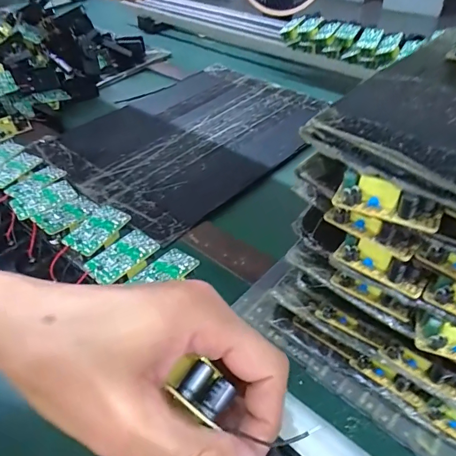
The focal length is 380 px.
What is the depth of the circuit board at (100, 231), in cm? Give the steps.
Edges: (74, 251), (121, 211)
Actual size ≈ 6.3 cm
Size in pixels = √((121 − 74)² + (251 − 211)²) = 62 px
Depth = focal length × actual size / size in pixels = 380 × 6.3 / 62 = 38.6 cm
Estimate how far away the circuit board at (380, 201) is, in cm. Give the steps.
Edges: (338, 187), (441, 216)
Actual size ≈ 6.6 cm
Size in pixels = √((441 − 338)² + (216 − 187)²) = 107 px
Depth = focal length × actual size / size in pixels = 380 × 6.6 / 107 = 23.4 cm
